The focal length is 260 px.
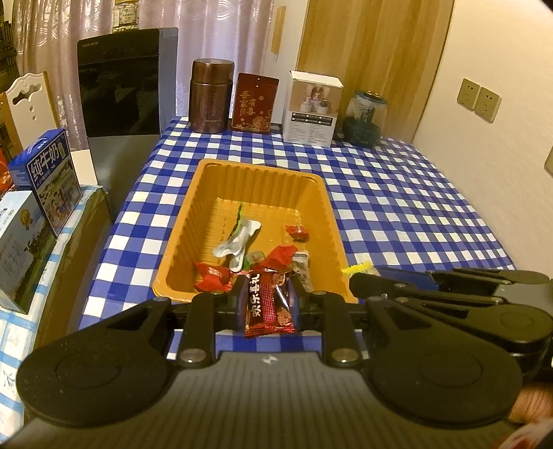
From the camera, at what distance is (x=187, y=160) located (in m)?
0.534

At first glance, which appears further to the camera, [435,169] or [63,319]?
[435,169]

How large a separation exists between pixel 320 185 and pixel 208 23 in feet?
4.523

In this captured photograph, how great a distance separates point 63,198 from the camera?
639mm

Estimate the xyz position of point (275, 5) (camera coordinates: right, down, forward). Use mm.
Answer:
(8, -1073, 933)

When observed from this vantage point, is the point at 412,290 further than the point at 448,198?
No

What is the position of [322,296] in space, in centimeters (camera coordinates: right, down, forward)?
(1.9, 2.9, 10.0)

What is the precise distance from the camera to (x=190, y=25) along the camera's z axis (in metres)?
1.108

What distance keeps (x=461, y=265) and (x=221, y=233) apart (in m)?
0.470

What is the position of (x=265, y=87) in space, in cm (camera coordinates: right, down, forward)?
(-2.7, -35.4, 60.2)

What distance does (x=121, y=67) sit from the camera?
2.008 ft

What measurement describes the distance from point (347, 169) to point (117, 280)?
0.554m

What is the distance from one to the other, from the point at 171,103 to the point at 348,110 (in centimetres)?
69.7

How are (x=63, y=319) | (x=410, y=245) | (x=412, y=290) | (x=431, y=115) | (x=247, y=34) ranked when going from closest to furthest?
(x=412, y=290) < (x=410, y=245) < (x=63, y=319) < (x=431, y=115) < (x=247, y=34)

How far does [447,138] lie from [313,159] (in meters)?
0.508

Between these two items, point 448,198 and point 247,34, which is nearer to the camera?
point 448,198

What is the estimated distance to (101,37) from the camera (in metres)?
0.515

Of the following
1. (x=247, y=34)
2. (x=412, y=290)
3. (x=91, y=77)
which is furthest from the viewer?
(x=247, y=34)

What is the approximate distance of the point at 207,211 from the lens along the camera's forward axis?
40.5 centimetres

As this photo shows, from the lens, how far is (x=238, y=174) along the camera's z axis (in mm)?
435

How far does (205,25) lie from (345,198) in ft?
4.506

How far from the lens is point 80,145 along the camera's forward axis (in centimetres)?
146.5

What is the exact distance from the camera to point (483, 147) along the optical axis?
0.556 m
